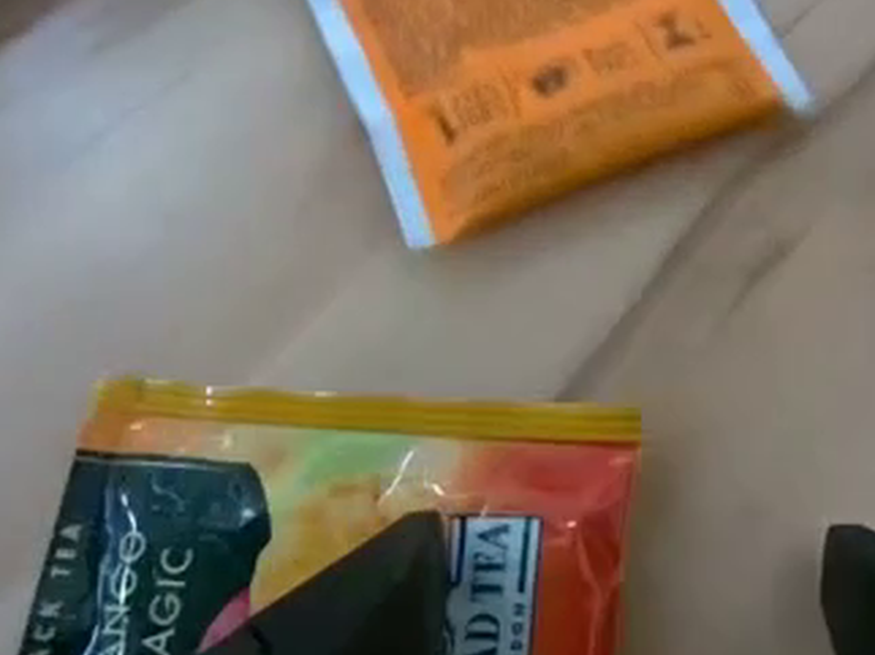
State whether the bright orange sachet at pixel (542, 44) appears left or right of the gripper. Reply in plain English.
=> Left for the bright orange sachet at pixel (542, 44).
camera view, up or down, to get the fingers pointed at the bright orange sachet at pixel (542, 44)
Reply in plain English.
=> Up, toward the bright orange sachet at pixel (542, 44).
How much lateral travel brings the tool tip in line with the dark label at pixel (183, 550)? Reply in plain English.
=> Best guess: 5.7 cm left.
What's the remaining forward stroke to the bright orange sachet at pixel (542, 44)? Reply in plain English.
=> 3.9 cm from the fingertips.
